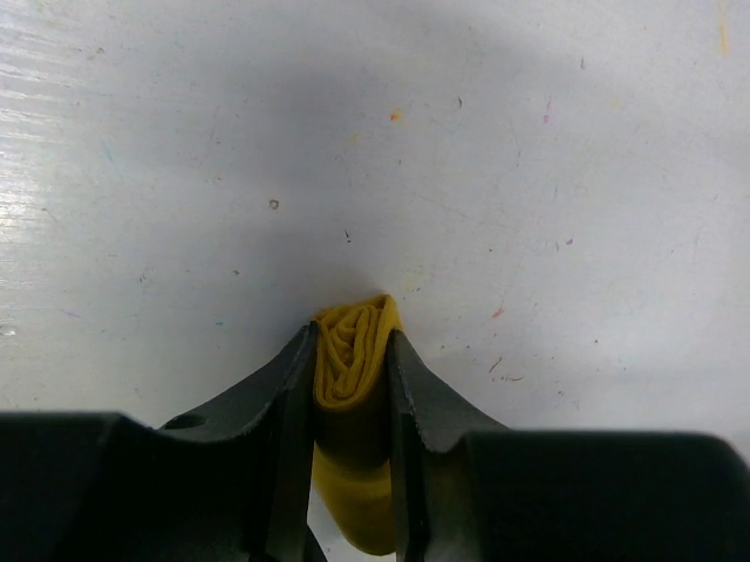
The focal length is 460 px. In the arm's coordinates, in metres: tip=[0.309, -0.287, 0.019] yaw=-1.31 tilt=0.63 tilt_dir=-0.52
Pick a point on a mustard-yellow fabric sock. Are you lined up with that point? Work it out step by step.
Mustard-yellow fabric sock: pixel (349, 389)
Where the gripper would land if lowered straight down: (355, 338)
Offset right in the image ≈ -0.012 m
Offset up in the image ≈ 0.000 m
Image right, in the arm's axes = (cos(yaw), sin(yaw)) = (cos(-1.31), sin(-1.31)) = (0.258, -0.966)
Image up, in the arm's axes = (-sin(yaw), cos(yaw)) = (0.966, 0.258)
Move = offset right · image right + offset up · image up = -0.012 · (0.258, -0.966) + 0.000 · (0.966, 0.258) = (-0.003, 0.012) m
Goal = tip + move = (0.309, -0.287) + (-0.003, 0.012) = (0.306, -0.275) m
Length of the move = √((-0.003)² + 0.012²) = 0.012 m
Lined up (within 0.02 m)? 0.012 < 0.02, so yes
